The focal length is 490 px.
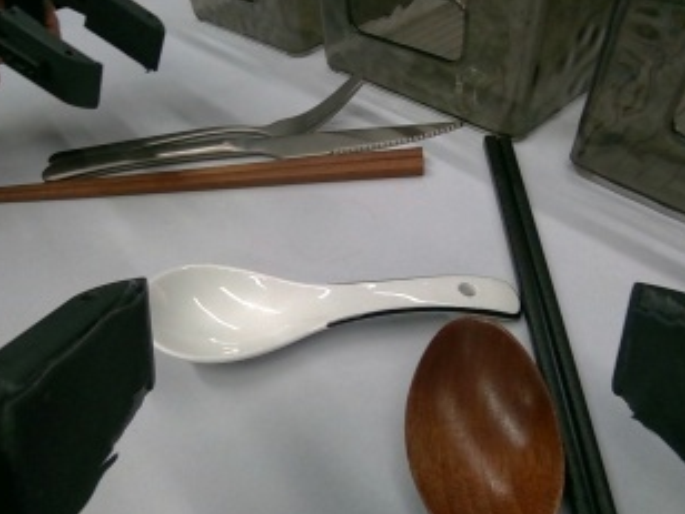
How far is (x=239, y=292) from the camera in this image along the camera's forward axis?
17.7cm

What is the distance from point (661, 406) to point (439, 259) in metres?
0.118

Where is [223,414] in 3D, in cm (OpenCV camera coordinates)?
(-3.9, 5.2, 15.9)

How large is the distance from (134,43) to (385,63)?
0.133 m

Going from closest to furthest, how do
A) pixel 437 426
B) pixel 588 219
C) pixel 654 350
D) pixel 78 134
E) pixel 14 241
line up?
pixel 654 350, pixel 437 426, pixel 588 219, pixel 14 241, pixel 78 134

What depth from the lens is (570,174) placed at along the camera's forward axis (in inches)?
8.63

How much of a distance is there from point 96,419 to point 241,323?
0.102 metres

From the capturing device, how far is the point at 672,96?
17.1 cm

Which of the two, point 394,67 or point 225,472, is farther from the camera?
point 394,67

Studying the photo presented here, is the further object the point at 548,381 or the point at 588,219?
the point at 588,219

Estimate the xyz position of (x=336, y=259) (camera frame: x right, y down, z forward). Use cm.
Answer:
(-0.2, 0.1, 20.1)

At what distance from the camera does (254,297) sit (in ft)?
0.578

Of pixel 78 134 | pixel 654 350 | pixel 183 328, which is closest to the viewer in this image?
pixel 654 350

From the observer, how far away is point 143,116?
309 millimetres

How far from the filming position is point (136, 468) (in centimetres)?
14.8

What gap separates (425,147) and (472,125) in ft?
0.098

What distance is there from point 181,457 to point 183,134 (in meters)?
0.190

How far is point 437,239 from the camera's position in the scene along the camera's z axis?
0.661 ft

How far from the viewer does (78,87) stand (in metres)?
0.198

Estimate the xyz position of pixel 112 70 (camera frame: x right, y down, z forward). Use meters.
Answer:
(-0.178, -0.144, 0.368)

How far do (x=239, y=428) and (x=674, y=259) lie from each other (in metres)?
0.167

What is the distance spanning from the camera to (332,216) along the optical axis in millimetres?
219
